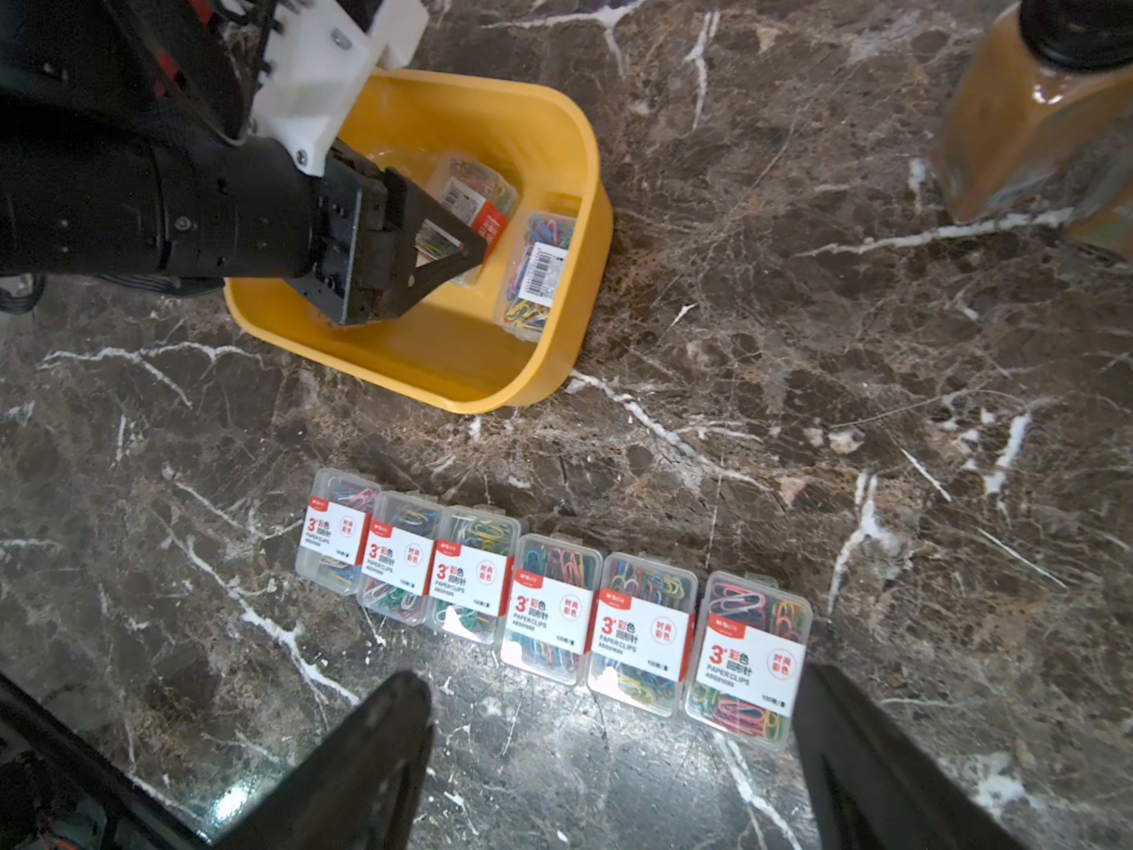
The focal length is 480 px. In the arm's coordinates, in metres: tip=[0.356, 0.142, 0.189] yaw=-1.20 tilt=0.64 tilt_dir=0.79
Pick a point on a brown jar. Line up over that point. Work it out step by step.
Brown jar: pixel (1040, 140)
Going straight down, the gripper lands at: (709, 559)
Gap right in the picture ≈ 0.132 m
Gap up in the picture ≈ 0.158 m
Picture right, in the arm's axes = (cos(yaw), sin(yaw)) = (cos(-1.20), sin(-1.20)) = (0.362, -0.932)
Picture up, in the arm's axes = (-sin(yaw), cos(yaw)) = (0.932, 0.362)
Move = gap right · picture right + gap up · picture up = 0.132 · (0.362, -0.932) + 0.158 · (0.932, 0.362) = (0.195, -0.066) m
Goal = tip + move = (0.356, 0.142) + (0.195, -0.066) = (0.551, 0.076) m
Distance to move = √(0.195² + (-0.066)²) = 0.206 m
Lined up already (within 0.02 m)? 0.206 ≥ 0.02, so no
